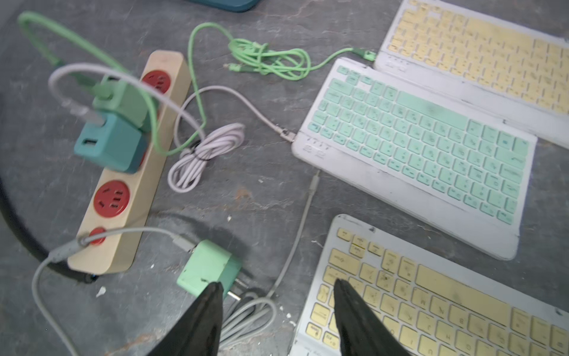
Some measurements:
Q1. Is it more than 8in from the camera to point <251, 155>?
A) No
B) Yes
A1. B

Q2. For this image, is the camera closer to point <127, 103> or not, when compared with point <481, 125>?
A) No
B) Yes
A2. B

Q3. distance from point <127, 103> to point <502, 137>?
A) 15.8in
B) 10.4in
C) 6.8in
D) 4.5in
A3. A

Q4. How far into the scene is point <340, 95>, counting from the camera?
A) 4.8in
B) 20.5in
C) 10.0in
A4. C

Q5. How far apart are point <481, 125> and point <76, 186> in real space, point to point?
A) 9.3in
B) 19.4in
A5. B

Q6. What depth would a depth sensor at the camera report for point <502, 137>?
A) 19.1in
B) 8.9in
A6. B

